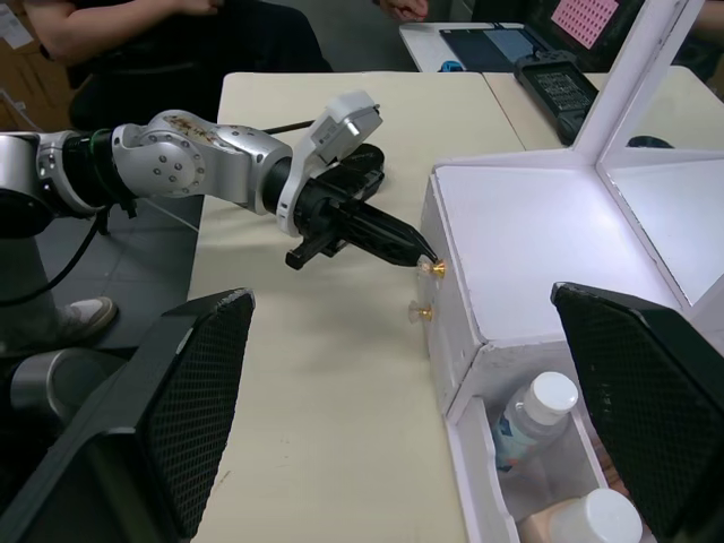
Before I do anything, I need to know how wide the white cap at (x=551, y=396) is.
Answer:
Somewhere near 2.9 centimeters.
